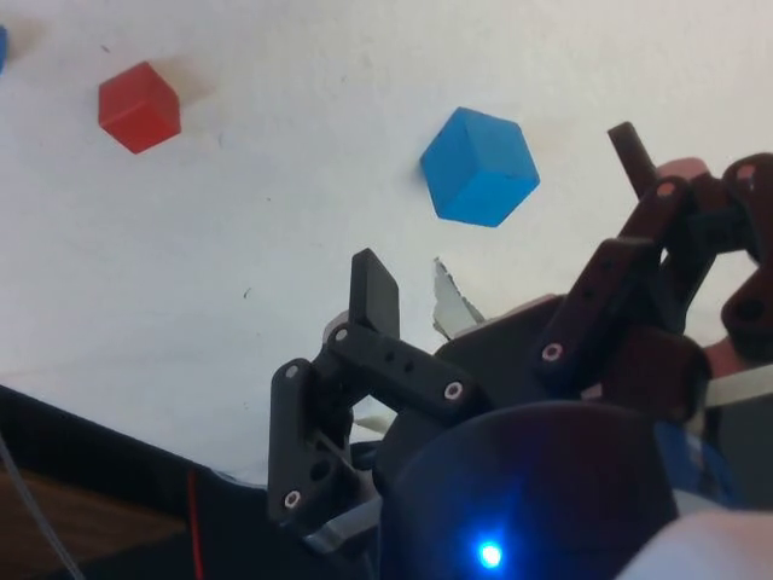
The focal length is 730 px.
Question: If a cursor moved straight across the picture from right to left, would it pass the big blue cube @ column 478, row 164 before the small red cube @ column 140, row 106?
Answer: yes

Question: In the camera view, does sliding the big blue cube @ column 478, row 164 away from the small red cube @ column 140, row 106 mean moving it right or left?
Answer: right

